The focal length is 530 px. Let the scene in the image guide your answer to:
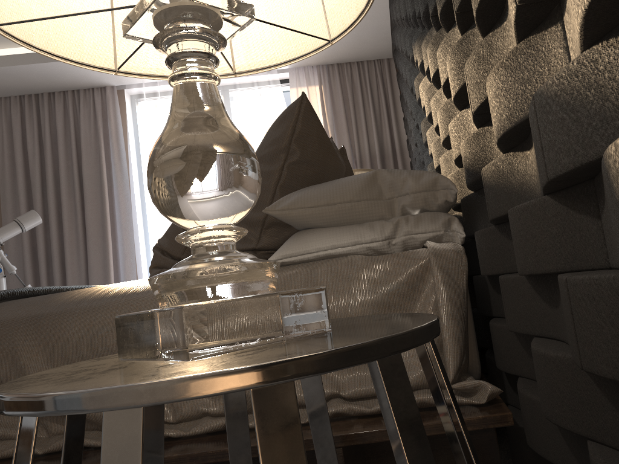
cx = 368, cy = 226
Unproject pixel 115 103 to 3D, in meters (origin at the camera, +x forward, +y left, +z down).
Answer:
(4.61, 2.19, -1.07)

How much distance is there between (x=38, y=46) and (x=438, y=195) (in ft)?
2.78

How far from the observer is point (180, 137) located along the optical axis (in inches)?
22.0

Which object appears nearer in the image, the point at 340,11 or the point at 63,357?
the point at 340,11

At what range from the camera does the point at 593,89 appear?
46 cm

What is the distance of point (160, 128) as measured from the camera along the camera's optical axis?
467 cm

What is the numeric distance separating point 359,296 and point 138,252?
3859mm

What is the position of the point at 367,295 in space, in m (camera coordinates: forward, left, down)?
(1.14, 0.00, 0.15)

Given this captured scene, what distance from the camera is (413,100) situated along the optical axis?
2.96m

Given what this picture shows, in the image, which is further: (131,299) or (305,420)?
(131,299)

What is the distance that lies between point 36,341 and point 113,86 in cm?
401

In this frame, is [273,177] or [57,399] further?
[273,177]

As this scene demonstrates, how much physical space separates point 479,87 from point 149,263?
13.6 ft

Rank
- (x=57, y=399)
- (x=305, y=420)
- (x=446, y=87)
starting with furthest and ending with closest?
(x=446, y=87) > (x=305, y=420) > (x=57, y=399)

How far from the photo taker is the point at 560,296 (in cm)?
71

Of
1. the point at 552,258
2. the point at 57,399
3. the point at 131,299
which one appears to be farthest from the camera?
the point at 131,299

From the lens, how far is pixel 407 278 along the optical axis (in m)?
1.16

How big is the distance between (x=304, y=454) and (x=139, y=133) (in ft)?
15.5

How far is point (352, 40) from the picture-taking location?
439 cm

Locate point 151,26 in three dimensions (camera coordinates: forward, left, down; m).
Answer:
(0.61, 0.25, -0.23)

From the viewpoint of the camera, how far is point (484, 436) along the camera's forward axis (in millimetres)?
1210

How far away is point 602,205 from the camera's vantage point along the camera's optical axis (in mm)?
538

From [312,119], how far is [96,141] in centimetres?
367
